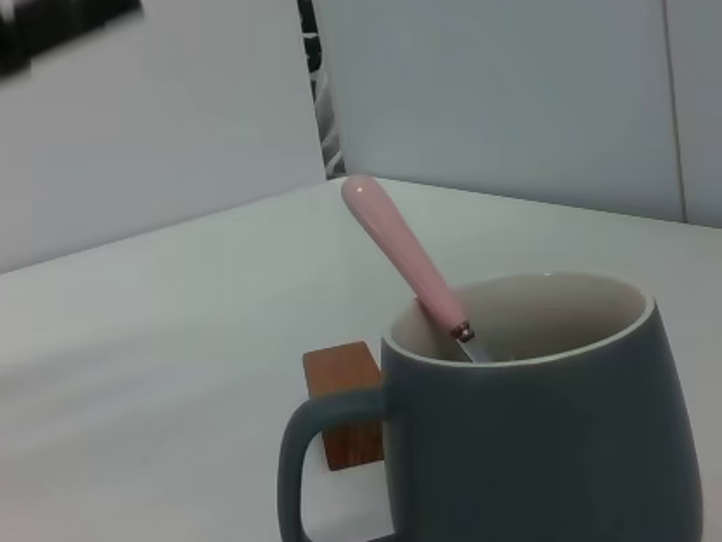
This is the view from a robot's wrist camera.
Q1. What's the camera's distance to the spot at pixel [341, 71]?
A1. 0.980 metres.

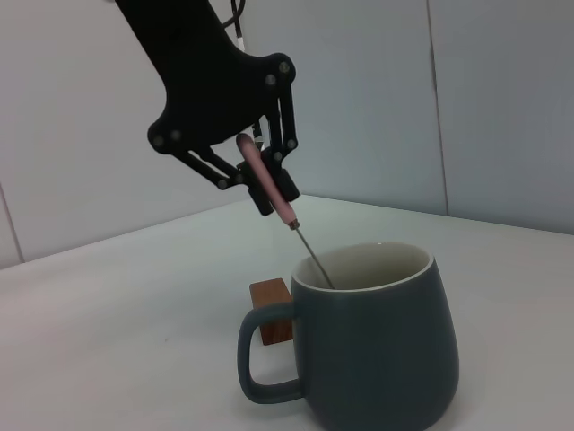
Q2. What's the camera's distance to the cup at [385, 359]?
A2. 0.279 metres.

